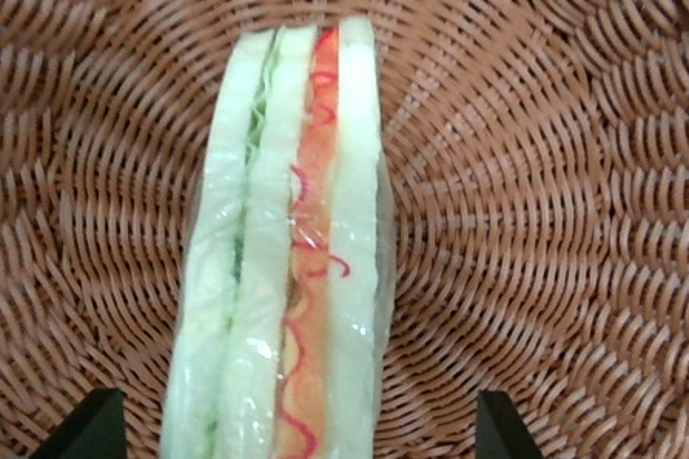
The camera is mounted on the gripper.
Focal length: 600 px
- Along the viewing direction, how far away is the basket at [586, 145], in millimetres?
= 220
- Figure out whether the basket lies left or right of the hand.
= right
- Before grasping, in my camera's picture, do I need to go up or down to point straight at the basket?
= up
